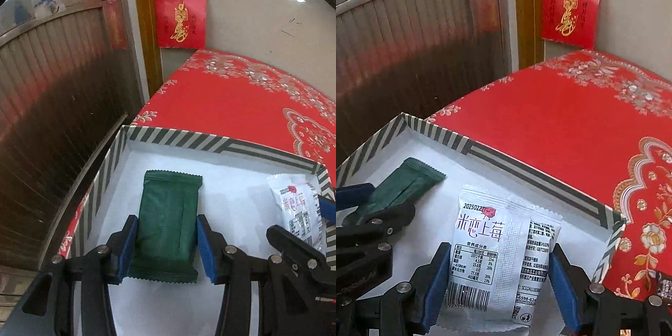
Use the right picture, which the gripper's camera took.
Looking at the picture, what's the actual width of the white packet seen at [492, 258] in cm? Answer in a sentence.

The width across the white packet seen at [492, 258] works out to 5.1 cm.

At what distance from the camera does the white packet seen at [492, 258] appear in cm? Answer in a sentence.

Relative to the camera, the white packet seen at [492, 258] sits at a depth of 10.2 cm.

